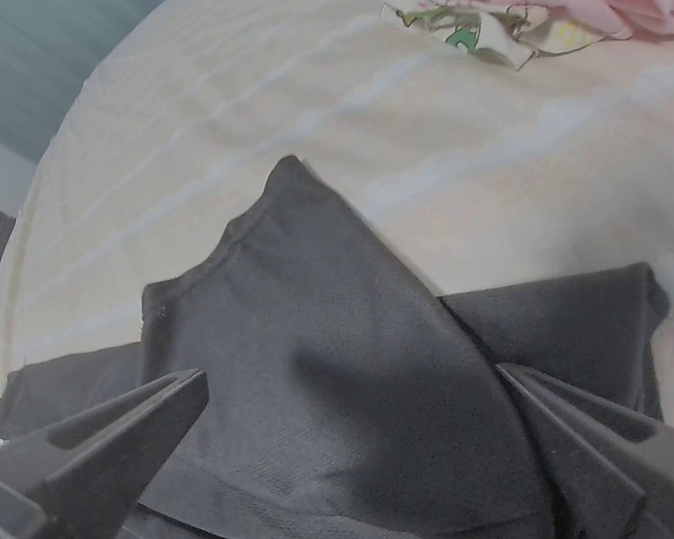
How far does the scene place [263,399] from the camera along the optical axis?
12.8 cm

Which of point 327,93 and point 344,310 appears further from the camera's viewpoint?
point 327,93

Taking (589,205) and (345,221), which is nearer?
(589,205)

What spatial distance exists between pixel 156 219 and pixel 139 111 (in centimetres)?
24.7

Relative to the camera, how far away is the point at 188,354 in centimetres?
15.6

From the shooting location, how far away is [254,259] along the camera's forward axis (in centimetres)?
15.5

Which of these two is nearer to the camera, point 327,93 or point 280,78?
point 327,93

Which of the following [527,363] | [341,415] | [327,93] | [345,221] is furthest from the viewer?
[327,93]

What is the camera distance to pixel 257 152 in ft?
0.628

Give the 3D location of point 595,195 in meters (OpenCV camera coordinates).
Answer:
(0.097, -0.024, 0.094)

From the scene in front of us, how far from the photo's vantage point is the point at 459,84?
0.133 meters

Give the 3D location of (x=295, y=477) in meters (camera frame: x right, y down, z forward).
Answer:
(-0.016, 0.081, 0.112)

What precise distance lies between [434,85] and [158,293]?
0.199 metres

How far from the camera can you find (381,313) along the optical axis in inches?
4.62

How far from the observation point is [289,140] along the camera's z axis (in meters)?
0.180

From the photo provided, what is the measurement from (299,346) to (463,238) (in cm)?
7.9

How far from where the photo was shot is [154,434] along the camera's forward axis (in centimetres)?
6.9

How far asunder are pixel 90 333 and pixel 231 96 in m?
0.244

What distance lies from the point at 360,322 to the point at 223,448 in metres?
0.086

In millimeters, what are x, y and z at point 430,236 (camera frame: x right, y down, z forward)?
(38, -13, 123)

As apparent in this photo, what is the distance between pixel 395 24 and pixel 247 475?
0.866 ft

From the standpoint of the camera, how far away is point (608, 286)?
0.277ft

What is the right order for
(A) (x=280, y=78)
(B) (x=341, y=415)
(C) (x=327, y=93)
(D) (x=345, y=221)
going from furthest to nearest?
(A) (x=280, y=78) > (C) (x=327, y=93) > (D) (x=345, y=221) > (B) (x=341, y=415)
